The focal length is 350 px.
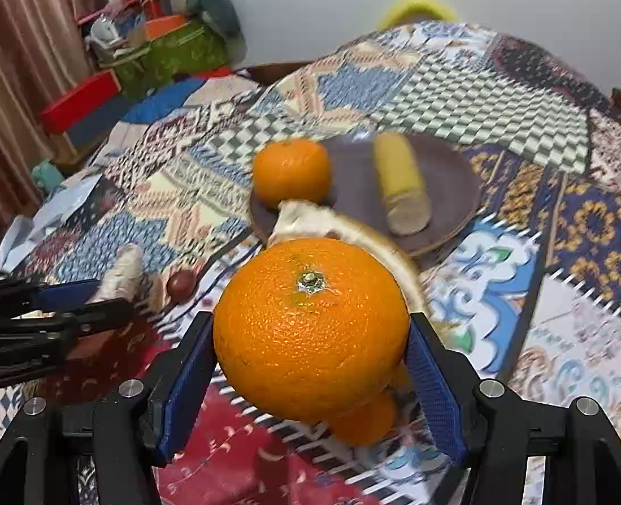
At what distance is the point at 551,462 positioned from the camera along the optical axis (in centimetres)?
5.9

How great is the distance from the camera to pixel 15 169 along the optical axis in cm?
122.0

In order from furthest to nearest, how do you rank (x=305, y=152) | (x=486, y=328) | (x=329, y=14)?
(x=329, y=14) → (x=305, y=152) → (x=486, y=328)

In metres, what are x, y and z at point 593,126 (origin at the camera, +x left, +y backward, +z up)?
(-0.374, -0.326, 0.159)

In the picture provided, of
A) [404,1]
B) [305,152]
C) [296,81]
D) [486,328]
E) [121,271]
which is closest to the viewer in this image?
[486,328]

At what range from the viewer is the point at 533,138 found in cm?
30.1

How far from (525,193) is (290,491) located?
27.0cm

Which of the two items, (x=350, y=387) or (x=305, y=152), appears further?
(x=305, y=152)

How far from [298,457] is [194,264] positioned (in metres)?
0.170

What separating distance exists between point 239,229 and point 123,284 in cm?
11.1

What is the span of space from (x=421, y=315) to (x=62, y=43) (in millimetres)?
1964

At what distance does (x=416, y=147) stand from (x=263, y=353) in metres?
0.280

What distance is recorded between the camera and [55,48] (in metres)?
1.159

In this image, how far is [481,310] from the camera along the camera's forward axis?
0.625 ft

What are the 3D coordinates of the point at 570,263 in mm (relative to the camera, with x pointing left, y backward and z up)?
(-184, -197, -10)

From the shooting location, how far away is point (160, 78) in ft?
4.339

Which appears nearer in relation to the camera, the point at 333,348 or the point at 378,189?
the point at 333,348

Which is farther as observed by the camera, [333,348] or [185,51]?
[185,51]

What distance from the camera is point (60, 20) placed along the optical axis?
111.3 centimetres

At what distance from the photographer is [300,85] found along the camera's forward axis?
466 millimetres

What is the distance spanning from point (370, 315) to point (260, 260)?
3.9 centimetres

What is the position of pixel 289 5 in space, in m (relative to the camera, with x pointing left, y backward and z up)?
(0.094, -1.273, 1.095)

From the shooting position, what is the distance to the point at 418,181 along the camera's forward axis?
0.236 meters
